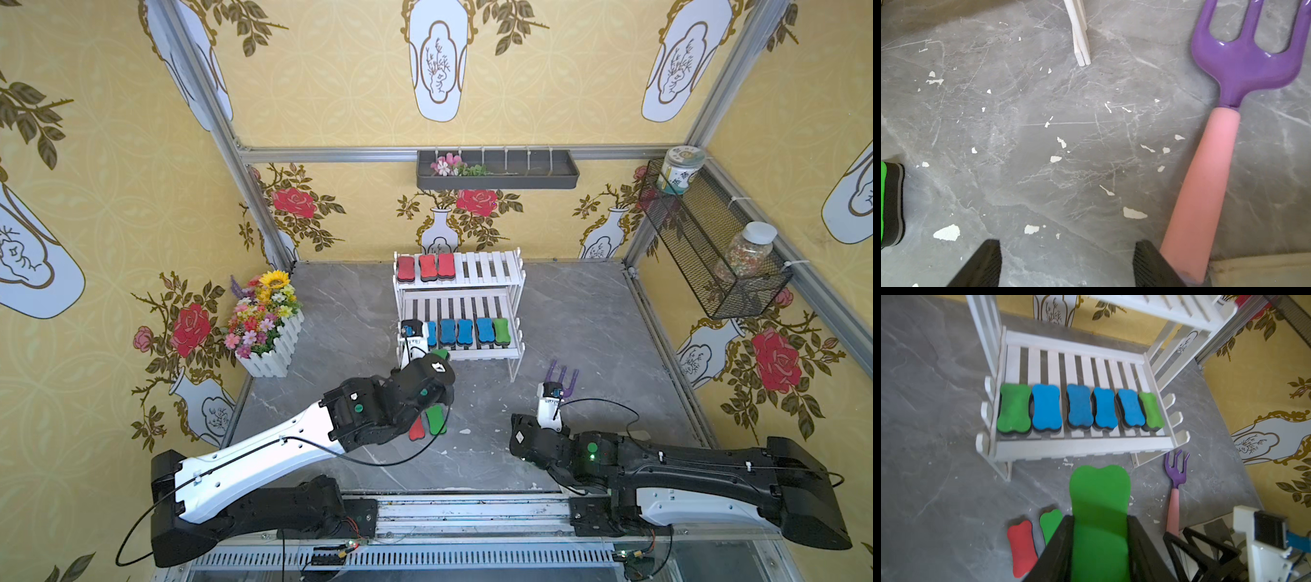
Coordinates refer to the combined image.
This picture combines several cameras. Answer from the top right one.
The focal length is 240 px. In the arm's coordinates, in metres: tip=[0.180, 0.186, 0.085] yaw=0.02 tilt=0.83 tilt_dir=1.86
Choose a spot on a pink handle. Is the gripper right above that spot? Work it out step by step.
Pink handle: pixel (1203, 197)
Where the gripper would land: (1095, 232)
Gap right in the picture ≈ 0.069 m
Gap up in the picture ≈ 0.022 m
Picture right, in the arm's axes = (cos(yaw), sin(yaw)) = (cos(0.02), sin(0.02)) = (1.000, 0.020)
Picture up, in the arm's axes = (-sin(yaw), cos(yaw)) = (-0.020, 1.000)
Move = gap right × picture right + gap up × picture up = 0.069 × (1.000, 0.020) + 0.022 × (-0.020, 1.000) = (0.069, 0.023) m
Goal = tip + move = (0.180, 0.186) + (0.069, 0.023) = (0.249, 0.209) m
Distance to move = √(0.069² + 0.023²) = 0.073 m
Lined up (within 0.02 m)? 0.073 ≥ 0.02, so no
